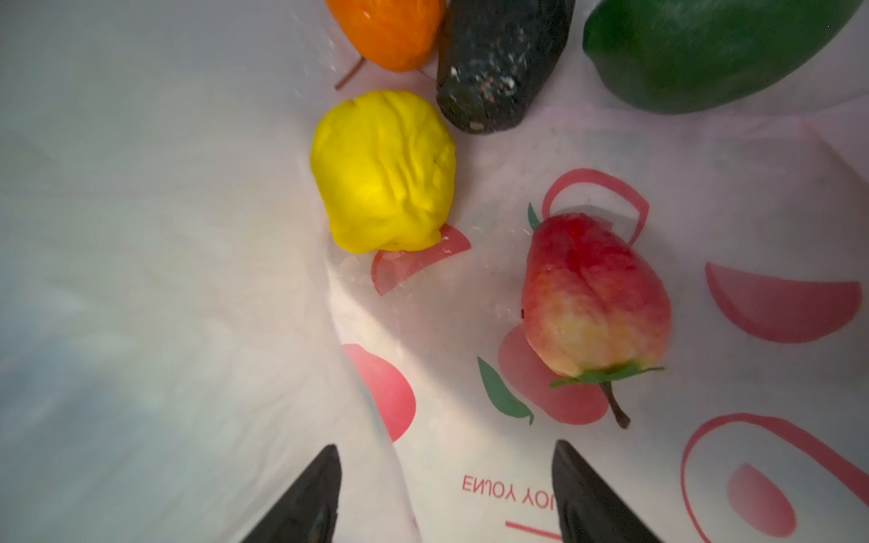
If the red strawberry near (594, 296) drifted to the right in the image and the yellow lemon didn't move, would the two get closer horizontally? no
Shove the red strawberry near (594, 296) toward the yellow lemon: does it go left or right in this picture? left
If fog creeps into the image from the bottom edge, which of the yellow lemon or the red strawberry near (594, 296) is swallowed first? the red strawberry
